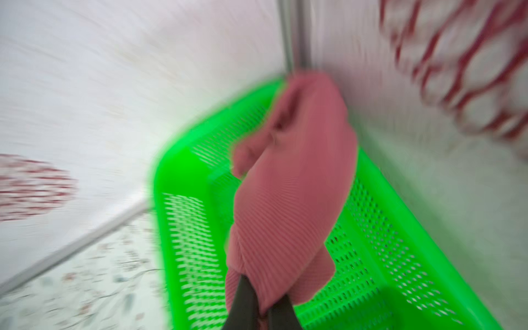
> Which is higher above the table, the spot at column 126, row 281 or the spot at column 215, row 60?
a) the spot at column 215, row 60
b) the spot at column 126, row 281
a
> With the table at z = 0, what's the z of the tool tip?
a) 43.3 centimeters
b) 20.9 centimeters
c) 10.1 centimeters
b
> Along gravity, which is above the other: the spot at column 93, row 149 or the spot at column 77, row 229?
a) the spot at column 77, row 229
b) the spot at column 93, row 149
b
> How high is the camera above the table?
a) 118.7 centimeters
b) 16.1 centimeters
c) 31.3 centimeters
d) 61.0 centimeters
c
